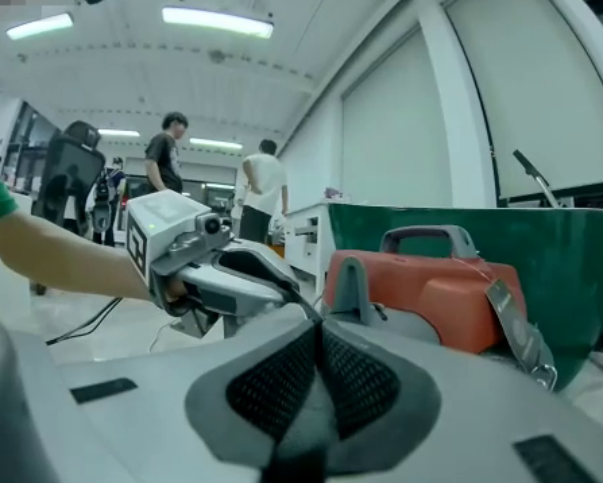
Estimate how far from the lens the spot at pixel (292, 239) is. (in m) 2.21 meters or so.
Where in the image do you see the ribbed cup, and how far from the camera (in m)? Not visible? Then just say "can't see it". can't see it
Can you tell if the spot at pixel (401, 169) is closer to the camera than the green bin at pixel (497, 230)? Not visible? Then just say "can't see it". no
